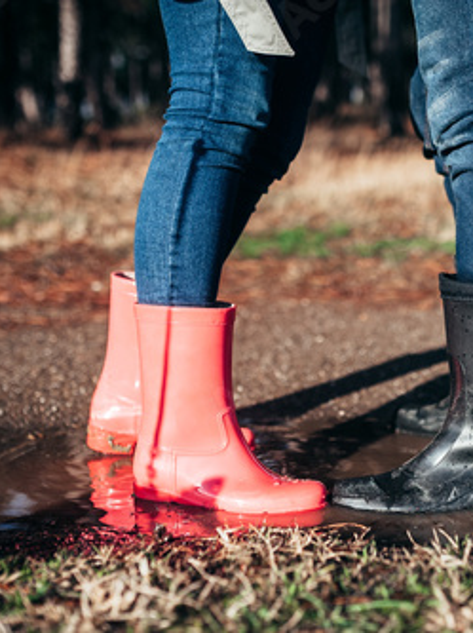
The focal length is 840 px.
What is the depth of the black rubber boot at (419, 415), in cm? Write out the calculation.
Opposite edges: (395, 426), (448, 413)
Actual span ≈ 14.3 cm
Span in pixels = √((448 − 395)² + (426 − 413)²) = 55 px
Distance from the camera = focal length × actual span / span in pixels = 840 × 14.3 / 55 = 218.4 cm
